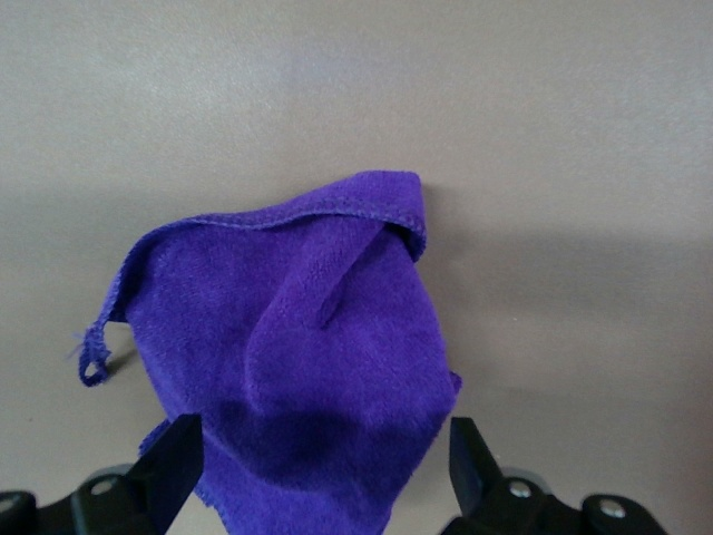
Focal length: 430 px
Measured against the claw, the cloth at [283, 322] lies left.
Aiming the end effector at the cloth requires, in the camera image, a move up.
